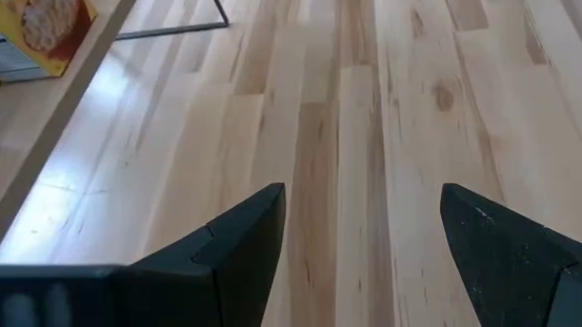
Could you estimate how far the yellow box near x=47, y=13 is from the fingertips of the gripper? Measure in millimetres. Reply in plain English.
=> Distance from the claw tips to the yellow box near x=47, y=13 is estimated at 252 millimetres.
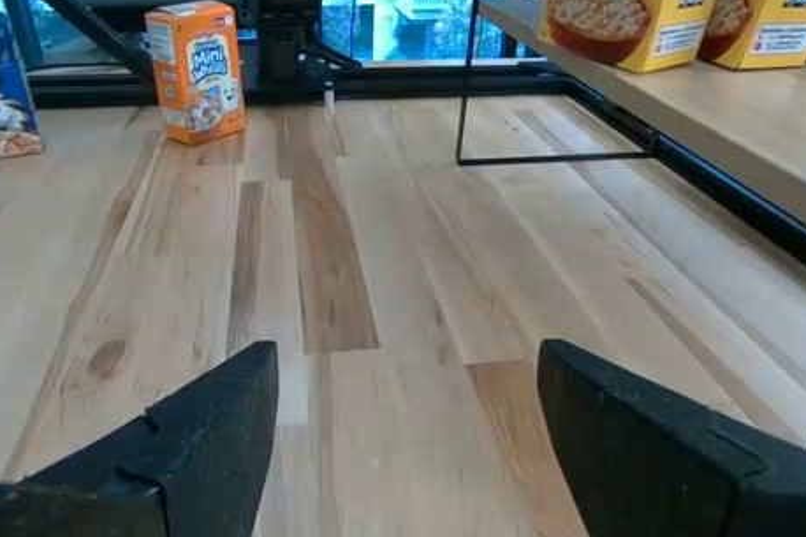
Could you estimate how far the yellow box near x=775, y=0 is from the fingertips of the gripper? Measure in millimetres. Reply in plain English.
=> Distance from the claw tips to the yellow box near x=775, y=0 is estimated at 283 millimetres.
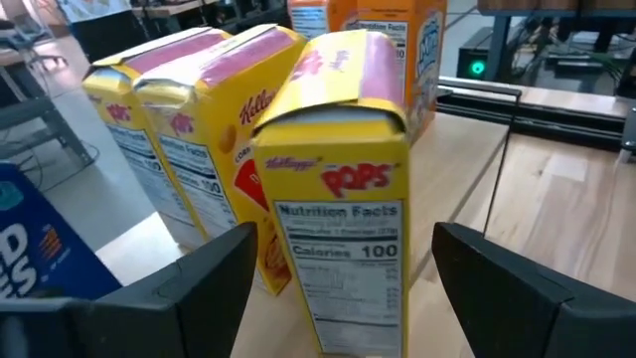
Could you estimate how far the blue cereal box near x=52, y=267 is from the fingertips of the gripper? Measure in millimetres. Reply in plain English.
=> Distance from the claw tips to the blue cereal box near x=52, y=267 is estimated at 99 millimetres.
